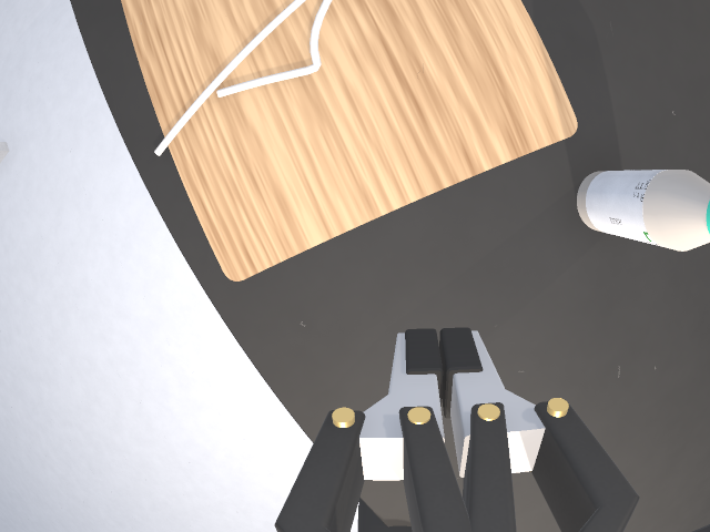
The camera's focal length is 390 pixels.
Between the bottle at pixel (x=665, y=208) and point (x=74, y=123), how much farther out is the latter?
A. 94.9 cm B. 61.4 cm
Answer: A
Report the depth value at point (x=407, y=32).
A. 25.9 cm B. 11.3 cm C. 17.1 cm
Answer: A
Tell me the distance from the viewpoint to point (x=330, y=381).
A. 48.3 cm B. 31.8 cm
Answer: B
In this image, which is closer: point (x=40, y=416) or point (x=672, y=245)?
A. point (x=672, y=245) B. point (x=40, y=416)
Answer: A
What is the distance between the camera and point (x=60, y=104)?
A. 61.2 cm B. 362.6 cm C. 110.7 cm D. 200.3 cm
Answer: C
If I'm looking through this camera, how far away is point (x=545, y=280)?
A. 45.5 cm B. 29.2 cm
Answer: B
